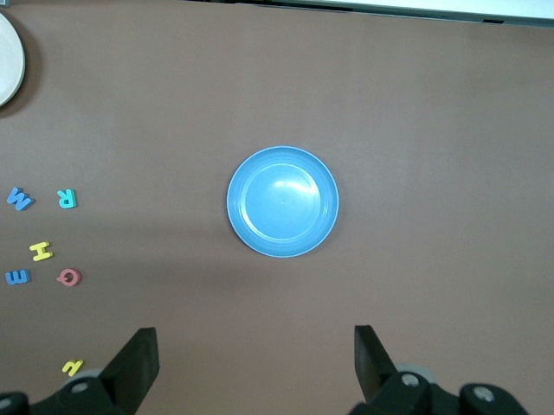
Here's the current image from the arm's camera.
quick q: the spot at <33, 175> under 20 centimetres from the cam? Return a boolean.
False
Please report the distance between the lens and the spot at <96, 163>. A rough figure will do. Spell it out.
Sixty-one centimetres
Distance of the blue plate at <284, 201> from the lens? A rough figure will do. Spell it out.
Sixty-one centimetres
The spot at <129, 41> is less than 30 centimetres from camera, true? Return a boolean.
False
How much further from the camera does the spot at <228, 264> appear to be than the spot at <364, 367>? A rough figure will do. Spell it out.
Forty-nine centimetres
What's the straight distance from the blue plate at <284, 201> over to the spot at <228, 264>? A rough figure will do. Spell it out.
Sixteen centimetres
